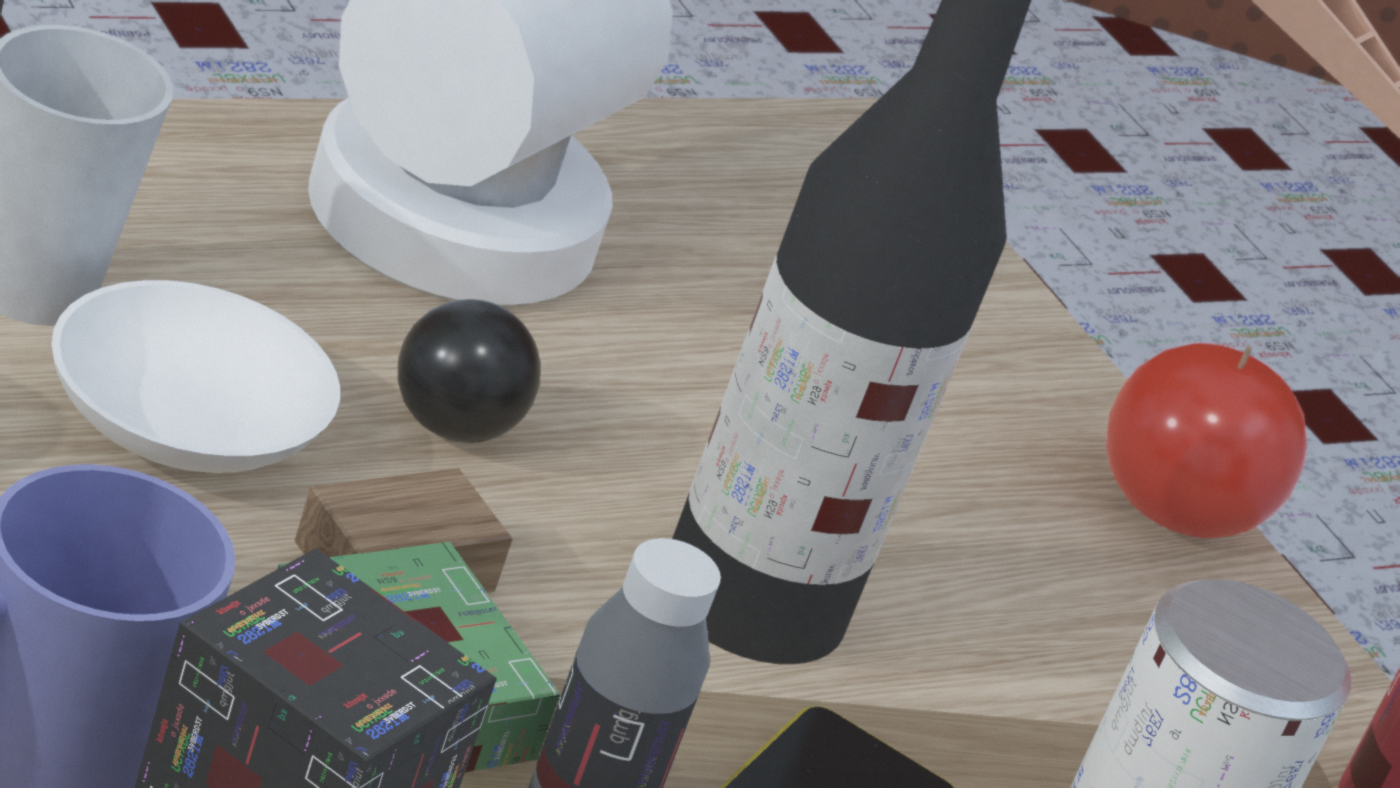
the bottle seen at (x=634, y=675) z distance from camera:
1.13 meters
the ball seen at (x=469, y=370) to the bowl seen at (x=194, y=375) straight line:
0.11 meters
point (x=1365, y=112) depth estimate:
3.50 meters
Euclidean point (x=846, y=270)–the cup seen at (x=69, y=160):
0.30 meters
